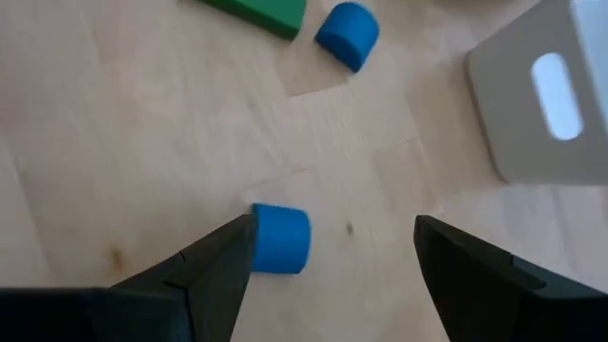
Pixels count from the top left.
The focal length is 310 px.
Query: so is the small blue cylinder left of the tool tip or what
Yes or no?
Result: Yes.
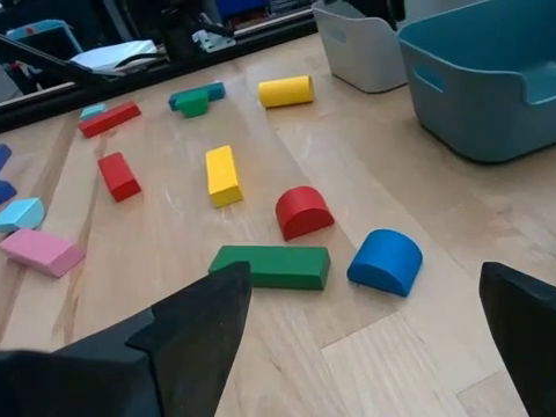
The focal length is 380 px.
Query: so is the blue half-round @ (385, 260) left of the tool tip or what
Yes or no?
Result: No.
